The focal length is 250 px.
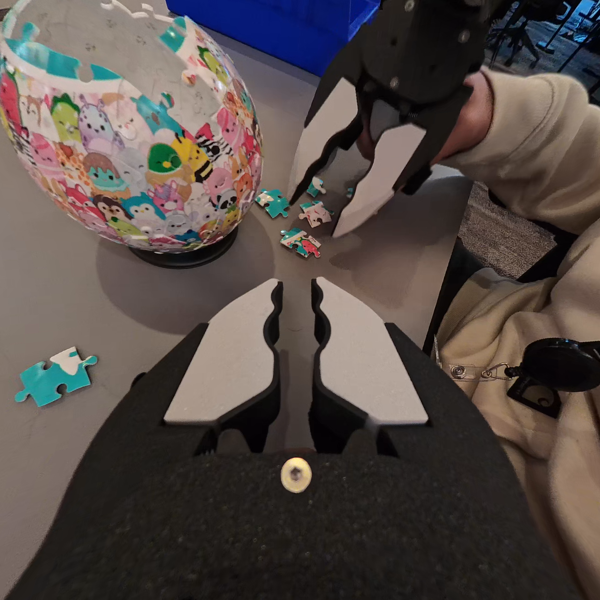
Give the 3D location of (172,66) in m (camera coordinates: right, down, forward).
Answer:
(-0.053, -0.097, 0.104)

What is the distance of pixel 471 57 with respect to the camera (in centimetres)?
15.4

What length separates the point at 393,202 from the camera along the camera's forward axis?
28.5 centimetres

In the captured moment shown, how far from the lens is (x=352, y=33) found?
1.155ft

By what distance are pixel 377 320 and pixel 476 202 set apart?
1.777 m

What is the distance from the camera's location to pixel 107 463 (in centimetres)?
5.4

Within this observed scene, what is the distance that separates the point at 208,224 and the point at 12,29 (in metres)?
0.096

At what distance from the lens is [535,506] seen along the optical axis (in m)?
0.174

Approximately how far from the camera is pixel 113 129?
3.93 inches

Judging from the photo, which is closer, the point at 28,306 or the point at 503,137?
the point at 28,306

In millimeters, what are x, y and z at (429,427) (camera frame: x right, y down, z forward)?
(31, 31, 61)

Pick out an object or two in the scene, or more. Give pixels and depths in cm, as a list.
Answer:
- puzzle ball (123, 146): 10.3 cm
- grey table (65, 292): 17.4 cm

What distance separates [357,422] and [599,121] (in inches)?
13.49

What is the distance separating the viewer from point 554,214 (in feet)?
0.896

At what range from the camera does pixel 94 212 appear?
12.2cm

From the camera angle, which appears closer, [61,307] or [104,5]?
[104,5]

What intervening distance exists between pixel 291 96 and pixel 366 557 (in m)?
0.439

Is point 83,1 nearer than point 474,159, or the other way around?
point 83,1
